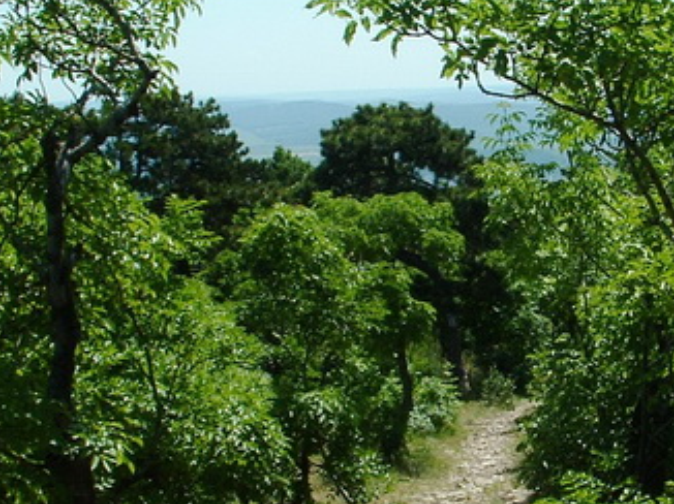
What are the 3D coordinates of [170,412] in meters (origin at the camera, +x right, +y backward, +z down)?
(-1.41, -9.36, 1.38)

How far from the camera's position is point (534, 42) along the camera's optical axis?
17.8ft

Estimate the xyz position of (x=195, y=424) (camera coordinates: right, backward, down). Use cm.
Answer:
(-121, -939, 150)

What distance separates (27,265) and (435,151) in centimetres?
3689

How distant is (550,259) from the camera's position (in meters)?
14.2

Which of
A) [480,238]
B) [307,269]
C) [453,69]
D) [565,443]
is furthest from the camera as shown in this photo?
[480,238]

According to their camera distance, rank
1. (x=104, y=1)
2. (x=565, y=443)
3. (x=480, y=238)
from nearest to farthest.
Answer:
(x=104, y=1) → (x=565, y=443) → (x=480, y=238)

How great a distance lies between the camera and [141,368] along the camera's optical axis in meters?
9.35

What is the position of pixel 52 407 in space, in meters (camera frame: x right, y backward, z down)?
(-1.55, -6.06, 0.86)

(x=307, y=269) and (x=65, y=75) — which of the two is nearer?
(x=65, y=75)

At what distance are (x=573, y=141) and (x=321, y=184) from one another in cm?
4005

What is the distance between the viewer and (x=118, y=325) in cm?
855

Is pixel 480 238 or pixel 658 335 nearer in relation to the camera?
pixel 658 335

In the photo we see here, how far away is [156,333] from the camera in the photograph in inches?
379

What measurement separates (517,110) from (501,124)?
26.9 inches

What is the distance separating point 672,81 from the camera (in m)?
5.25

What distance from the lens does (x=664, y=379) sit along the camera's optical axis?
33.3 feet

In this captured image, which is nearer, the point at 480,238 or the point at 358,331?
the point at 358,331

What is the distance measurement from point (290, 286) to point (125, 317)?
6.40 meters

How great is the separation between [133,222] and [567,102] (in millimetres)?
3378

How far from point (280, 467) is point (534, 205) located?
485 centimetres

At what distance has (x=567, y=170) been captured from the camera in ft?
44.5

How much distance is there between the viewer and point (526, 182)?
571 inches
